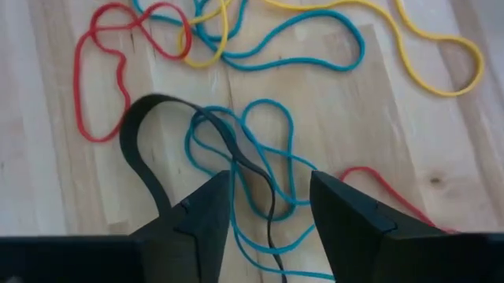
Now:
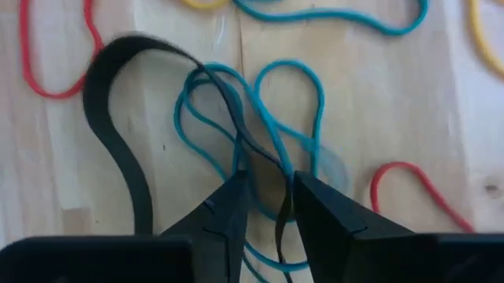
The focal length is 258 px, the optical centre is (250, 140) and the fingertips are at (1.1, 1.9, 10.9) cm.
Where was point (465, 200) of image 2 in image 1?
[415, 192]
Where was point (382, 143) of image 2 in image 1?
[342, 153]
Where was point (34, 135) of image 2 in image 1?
[86, 169]
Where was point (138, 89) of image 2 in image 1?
[158, 129]
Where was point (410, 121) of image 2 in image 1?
[363, 134]
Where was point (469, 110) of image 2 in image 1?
[410, 121]
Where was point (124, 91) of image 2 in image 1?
[148, 132]
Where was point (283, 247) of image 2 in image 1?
[274, 237]
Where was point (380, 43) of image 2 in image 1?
[334, 78]
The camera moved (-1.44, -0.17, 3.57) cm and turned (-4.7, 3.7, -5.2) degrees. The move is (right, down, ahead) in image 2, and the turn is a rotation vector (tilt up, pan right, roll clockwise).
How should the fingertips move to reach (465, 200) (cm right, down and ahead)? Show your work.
Match in image 1: (415, 192)
Lens distortion: small
Corrected for the turn = (415, 192) rotated by (4.7, -3.7, 5.2) degrees = (386, 182)
Disparity in x = 386 − 465 = -79 px
Pixels from centre = 386 − 250 = 136 px
Depth = (focal length × move right − pixels from centre × move ahead) ÷ disparity = (258 × (-1.44) − 136 × 3.57) ÷ (-79) = (-371.52 − 485.52) ÷ (-79) = -857.04 ÷ (-79) = 10.8 cm
Right of the camera = (x − centre x) × depth ÷ focal length = (465 − 250) × 10.8 ÷ 258 = 9.0 cm
Down from the camera = (y − centre y) × depth ÷ focal length = (200 − 140) × 10.8 ÷ 258 = 2.5 cm
Offset = (right, down, depth) − fingertips = (9.0, 2.5, 10.8) − (1.1, 1.9, 10.9) = (7.9, 0.6, -0.1) cm
Between the fingers? no
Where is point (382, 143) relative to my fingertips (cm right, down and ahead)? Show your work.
Match in image 1: (342, 153)
Lens distortion: small
Corrected for the turn = (342, 153) rotated by (4.7, -3.7, 5.2) degrees = (323, 139)
Disparity in x = 323 − 382 = -59 px
Pixels from centre = 323 − 250 = 73 px
Depth = (focal length × move right − pixels from centre × move ahead) ÷ disparity = (258 × (-1.44) − 73 × 3.57) ÷ (-59) = (-371.52 − 260.61) ÷ (-59) = -632.13 ÷ (-59) = 10.7 cm
Right of the camera = (x − centre x) × depth ÷ focal length = (382 − 250) × 10.7 ÷ 258 = 5.5 cm
Down from the camera = (y − centre y) × depth ÷ focal length = (143 − 140) × 10.7 ÷ 258 = 0.1 cm
Offset = (right, down, depth) − fingertips = (5.5, 0.1, 10.7) − (1.1, 1.9, 10.9) = (4.4, -1.8, -0.2) cm
Between the fingers? maybe
